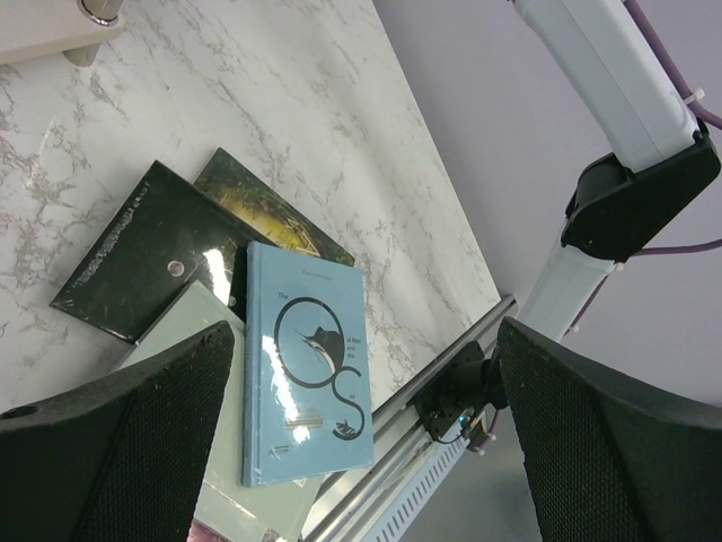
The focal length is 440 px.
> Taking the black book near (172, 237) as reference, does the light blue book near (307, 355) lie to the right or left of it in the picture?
Right
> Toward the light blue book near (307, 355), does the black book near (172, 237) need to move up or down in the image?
Down
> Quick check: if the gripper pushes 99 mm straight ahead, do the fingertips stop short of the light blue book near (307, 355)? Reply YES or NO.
YES
